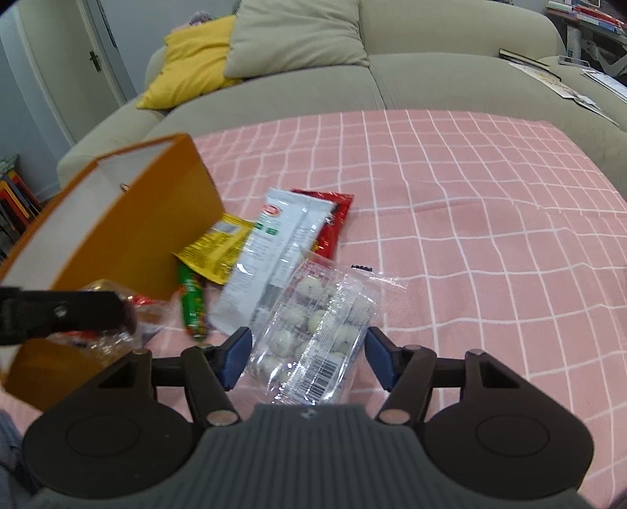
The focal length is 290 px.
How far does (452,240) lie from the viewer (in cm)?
24.3

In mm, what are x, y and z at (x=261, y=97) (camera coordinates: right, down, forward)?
(-122, -409, 627)

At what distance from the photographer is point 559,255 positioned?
0.705 feet

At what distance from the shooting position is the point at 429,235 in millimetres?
253

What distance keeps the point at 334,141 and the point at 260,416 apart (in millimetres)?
409

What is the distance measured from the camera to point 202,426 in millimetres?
57

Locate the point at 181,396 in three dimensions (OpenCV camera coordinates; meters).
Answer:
(-0.096, 0.097, 0.185)

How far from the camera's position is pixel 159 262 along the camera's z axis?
9.78 inches

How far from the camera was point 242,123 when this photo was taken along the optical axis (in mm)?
548

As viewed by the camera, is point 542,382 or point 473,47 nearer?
point 542,382

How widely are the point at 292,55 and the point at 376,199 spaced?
697 mm

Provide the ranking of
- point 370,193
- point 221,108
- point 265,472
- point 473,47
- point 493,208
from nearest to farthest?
point 265,472 < point 493,208 < point 370,193 < point 221,108 < point 473,47

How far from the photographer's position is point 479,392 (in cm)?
6.4

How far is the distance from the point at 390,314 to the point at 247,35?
0.950m

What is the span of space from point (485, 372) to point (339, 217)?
0.206 metres

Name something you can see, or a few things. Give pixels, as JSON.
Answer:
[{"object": "clear ball-snack bag", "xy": [313, 337]}]

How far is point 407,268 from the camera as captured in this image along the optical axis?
235 millimetres

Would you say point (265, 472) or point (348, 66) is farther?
point (348, 66)
